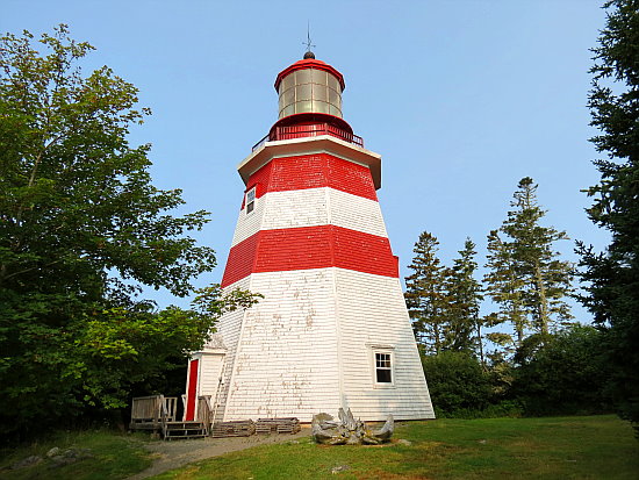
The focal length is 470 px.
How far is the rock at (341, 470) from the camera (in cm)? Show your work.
Edge pixels: (331, 472), (350, 467)
Physical size ≈ 36.8 cm
Apparent size = √((350 - 331)² + (472 - 467)²) = 20 px
Distance from the camera = focal length × physical size / apparent size = 470 × 36.8 / 20 = 864.8 cm
